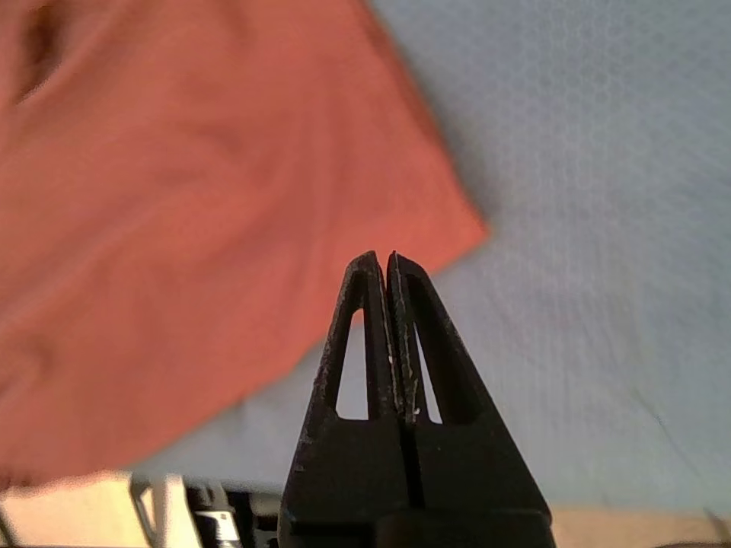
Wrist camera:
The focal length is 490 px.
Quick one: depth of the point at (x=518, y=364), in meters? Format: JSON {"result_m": 0.256}
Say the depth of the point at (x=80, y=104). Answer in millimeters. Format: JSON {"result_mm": 280}
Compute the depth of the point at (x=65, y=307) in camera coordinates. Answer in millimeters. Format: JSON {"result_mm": 319}
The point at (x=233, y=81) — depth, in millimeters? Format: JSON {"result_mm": 260}
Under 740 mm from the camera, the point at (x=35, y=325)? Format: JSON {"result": true}
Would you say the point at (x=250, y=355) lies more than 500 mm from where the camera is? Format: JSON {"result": false}
